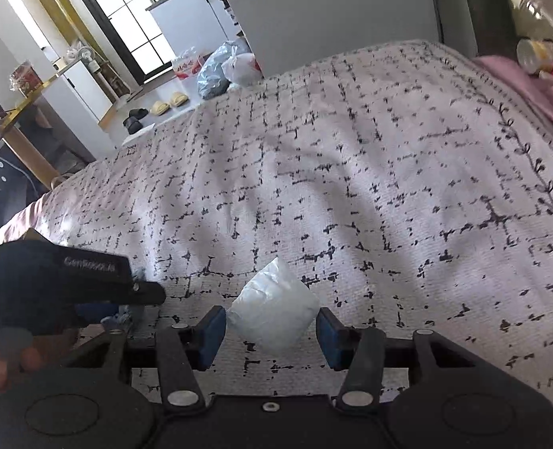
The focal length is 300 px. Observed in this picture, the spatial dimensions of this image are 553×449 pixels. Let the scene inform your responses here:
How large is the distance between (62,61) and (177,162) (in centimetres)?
290.5

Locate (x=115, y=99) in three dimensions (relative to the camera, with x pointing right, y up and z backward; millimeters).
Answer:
(-1642, 1313, -2549)

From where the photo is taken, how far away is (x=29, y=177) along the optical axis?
3.256ft

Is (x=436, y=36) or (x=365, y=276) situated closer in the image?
(x=365, y=276)

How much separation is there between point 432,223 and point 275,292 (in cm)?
12.6

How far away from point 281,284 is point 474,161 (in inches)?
7.30

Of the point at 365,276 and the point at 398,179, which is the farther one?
the point at 398,179

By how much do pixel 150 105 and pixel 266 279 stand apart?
7.943ft

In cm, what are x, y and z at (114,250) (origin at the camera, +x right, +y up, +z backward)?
(-19.0, -2.9, -31.1)

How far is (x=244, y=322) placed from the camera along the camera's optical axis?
4.89 inches

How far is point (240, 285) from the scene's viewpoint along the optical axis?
220mm

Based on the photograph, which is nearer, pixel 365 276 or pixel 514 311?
pixel 514 311

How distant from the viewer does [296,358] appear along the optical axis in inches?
6.53

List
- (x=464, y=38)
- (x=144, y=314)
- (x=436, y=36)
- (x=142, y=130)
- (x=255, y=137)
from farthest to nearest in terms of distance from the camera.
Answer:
(x=142, y=130) → (x=436, y=36) → (x=464, y=38) → (x=255, y=137) → (x=144, y=314)

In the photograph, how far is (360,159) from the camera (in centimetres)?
24.7

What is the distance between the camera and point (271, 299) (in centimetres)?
12.6

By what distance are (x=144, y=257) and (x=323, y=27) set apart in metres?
1.268

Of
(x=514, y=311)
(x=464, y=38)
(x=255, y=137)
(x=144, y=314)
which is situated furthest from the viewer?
(x=464, y=38)

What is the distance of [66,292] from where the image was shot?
12.0 centimetres

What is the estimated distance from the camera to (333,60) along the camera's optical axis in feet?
1.285

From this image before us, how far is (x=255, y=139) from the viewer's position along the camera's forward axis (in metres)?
0.337

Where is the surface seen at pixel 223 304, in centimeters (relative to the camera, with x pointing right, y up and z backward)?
(-3.9, -5.8, -20.8)

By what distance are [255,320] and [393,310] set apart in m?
0.087
